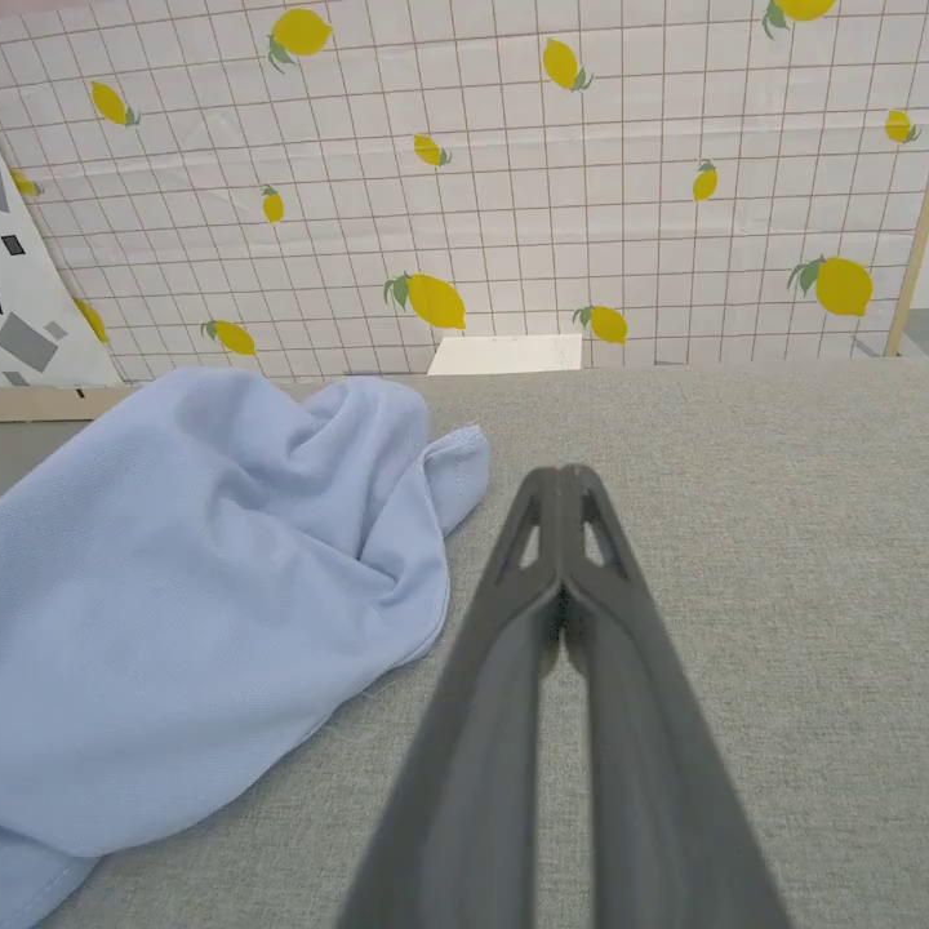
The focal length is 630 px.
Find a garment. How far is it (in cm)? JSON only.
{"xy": [145, 621], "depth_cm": 21.4}
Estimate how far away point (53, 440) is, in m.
1.115
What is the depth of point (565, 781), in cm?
21.0
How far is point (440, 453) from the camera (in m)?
0.293
